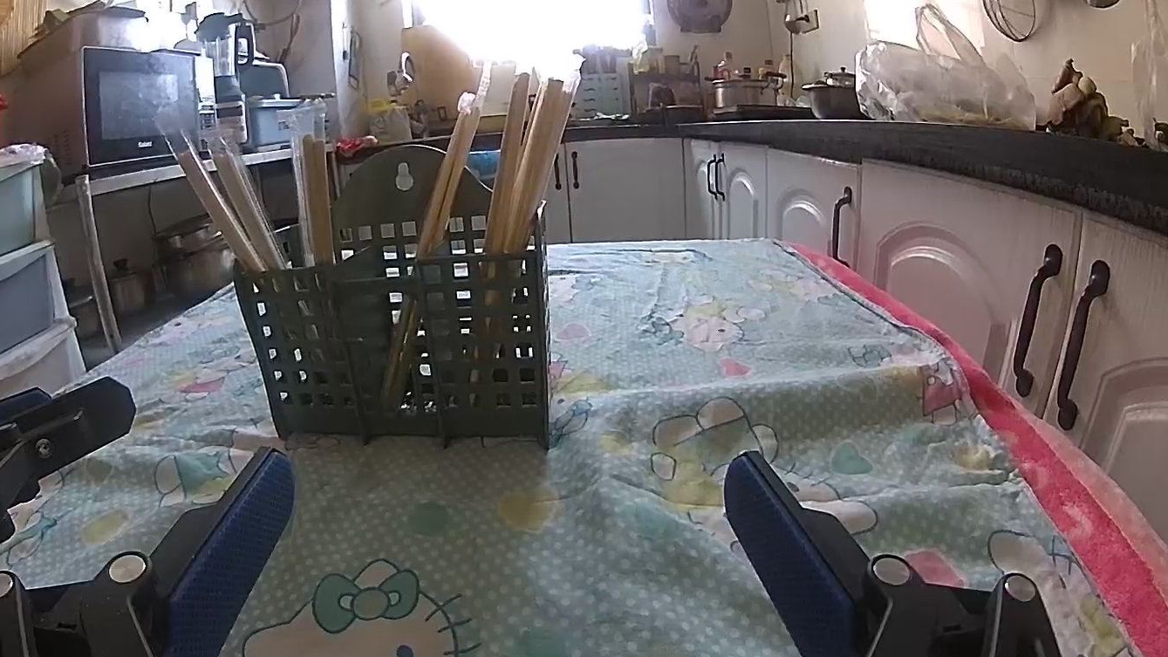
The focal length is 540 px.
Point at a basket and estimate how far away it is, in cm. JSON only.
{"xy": [317, 323], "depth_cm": 28.6}
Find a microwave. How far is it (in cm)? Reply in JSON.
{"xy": [99, 106], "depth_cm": 79.9}
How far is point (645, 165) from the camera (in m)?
1.78
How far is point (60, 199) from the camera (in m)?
0.76
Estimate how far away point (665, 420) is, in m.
0.29
